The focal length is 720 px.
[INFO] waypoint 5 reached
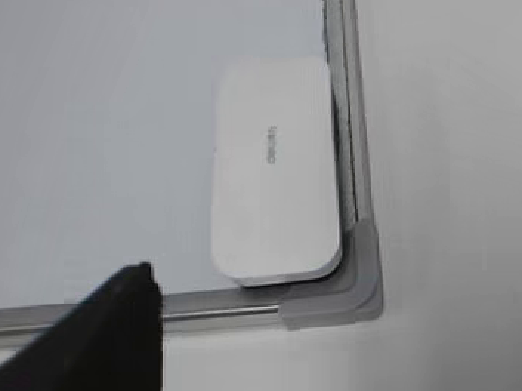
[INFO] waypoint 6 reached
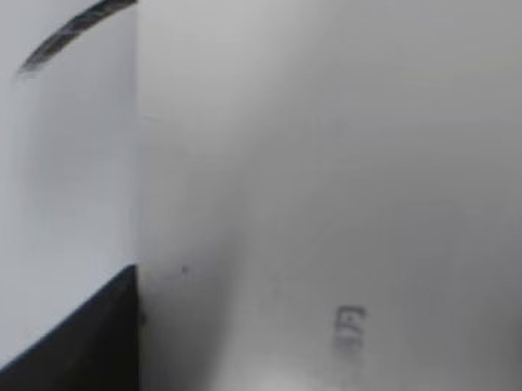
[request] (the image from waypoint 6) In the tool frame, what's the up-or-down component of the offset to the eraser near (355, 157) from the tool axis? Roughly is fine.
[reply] The eraser near (355, 157) is 3 cm up.
